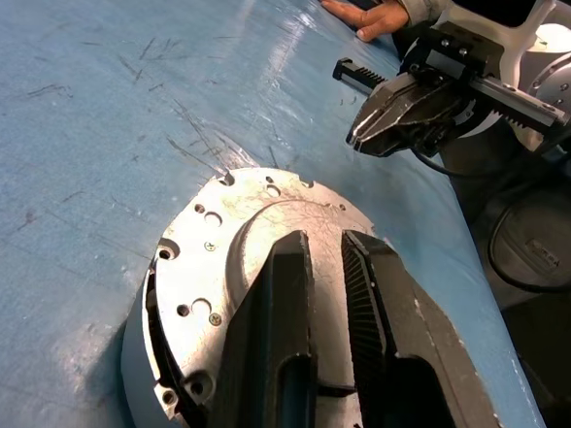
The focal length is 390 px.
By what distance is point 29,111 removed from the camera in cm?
15.3

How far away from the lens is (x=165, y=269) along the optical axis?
0.10 m

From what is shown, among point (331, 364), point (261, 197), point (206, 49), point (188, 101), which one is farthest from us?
point (206, 49)

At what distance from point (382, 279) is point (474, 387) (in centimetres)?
2.3

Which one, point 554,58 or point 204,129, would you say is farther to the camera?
point 554,58

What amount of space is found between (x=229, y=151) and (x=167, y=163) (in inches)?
1.68

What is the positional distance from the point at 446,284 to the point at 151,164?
0.600ft

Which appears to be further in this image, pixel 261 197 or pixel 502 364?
pixel 502 364

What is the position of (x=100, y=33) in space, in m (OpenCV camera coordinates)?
(-0.106, -0.103, 0.219)

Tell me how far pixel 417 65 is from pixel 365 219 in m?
0.09

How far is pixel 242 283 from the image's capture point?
3.99 inches

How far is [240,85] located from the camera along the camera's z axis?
0.27 m

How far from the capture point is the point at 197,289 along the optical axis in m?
0.10

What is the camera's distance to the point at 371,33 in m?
0.60

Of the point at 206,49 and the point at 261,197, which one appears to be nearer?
the point at 261,197

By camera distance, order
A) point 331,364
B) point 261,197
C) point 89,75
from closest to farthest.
point 331,364 < point 261,197 < point 89,75

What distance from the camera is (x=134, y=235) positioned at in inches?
5.47

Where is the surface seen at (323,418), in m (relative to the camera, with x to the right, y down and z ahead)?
(0.009, 0.048, 0.088)

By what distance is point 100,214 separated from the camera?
0.450ft

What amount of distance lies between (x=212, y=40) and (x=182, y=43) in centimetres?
4.0

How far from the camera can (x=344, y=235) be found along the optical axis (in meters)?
0.10

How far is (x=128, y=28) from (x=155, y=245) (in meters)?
0.17

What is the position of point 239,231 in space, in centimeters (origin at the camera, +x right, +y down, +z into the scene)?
(-1.4, 0.5, 11.7)
